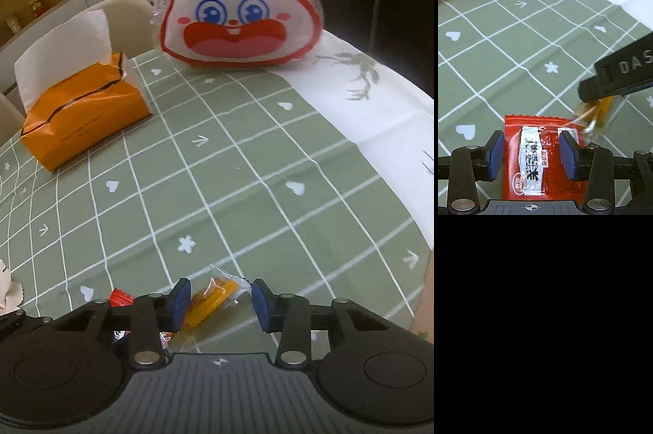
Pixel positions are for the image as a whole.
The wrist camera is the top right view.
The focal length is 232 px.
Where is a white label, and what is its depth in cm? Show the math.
Location: (539, 162)
Opposite edges: (518, 161), (542, 160)
Size in pixels = √((542 - 518)² + (161 - 160)²) = 24 px
Actual size ≈ 1.4 cm
Depth = focal length · actual size / size in pixels = 232 · 1.4 / 24 = 13.5 cm
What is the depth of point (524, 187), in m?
0.125
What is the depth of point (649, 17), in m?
0.314
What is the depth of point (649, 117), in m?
0.201
